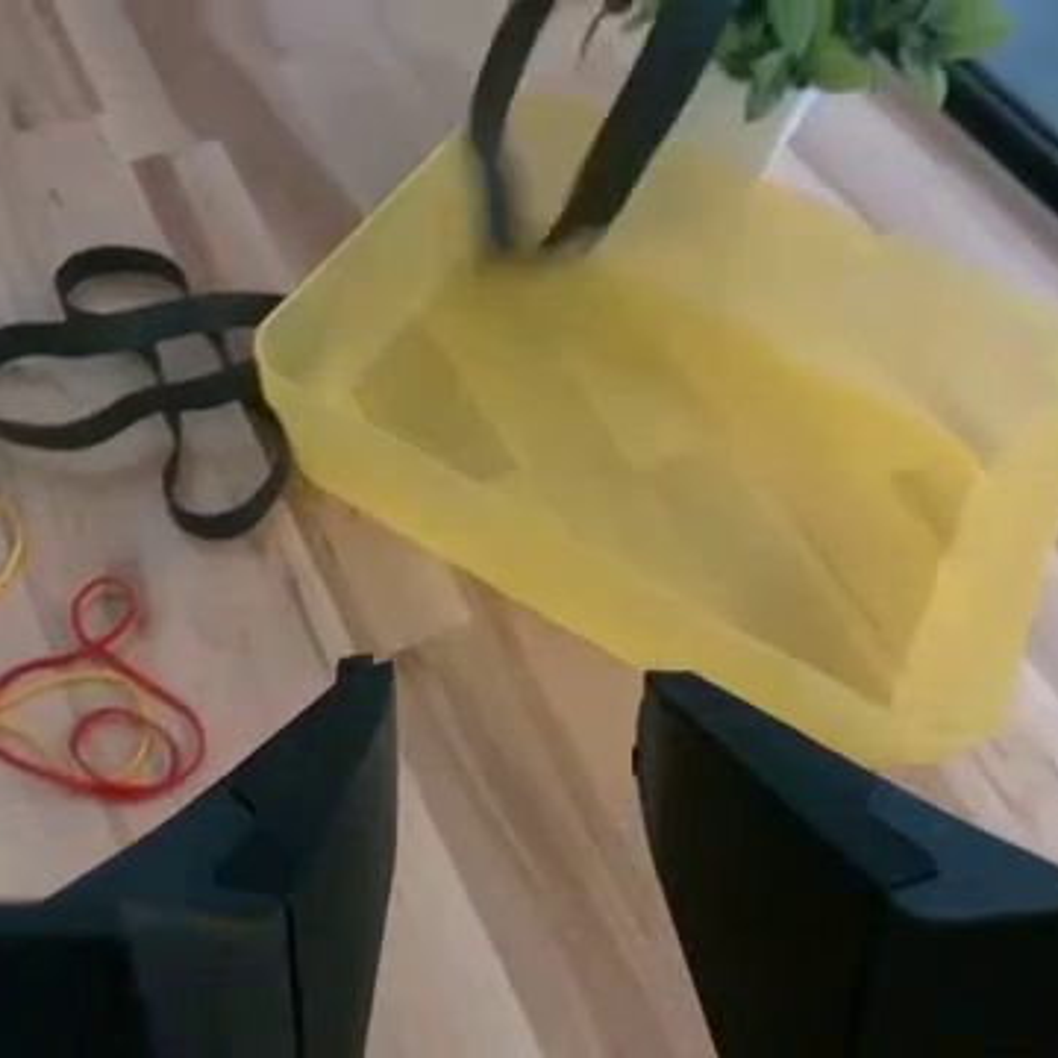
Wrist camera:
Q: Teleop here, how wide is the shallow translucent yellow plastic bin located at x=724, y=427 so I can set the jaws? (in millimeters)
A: 261 mm
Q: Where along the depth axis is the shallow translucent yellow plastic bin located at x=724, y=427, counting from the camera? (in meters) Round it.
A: 0.40 m
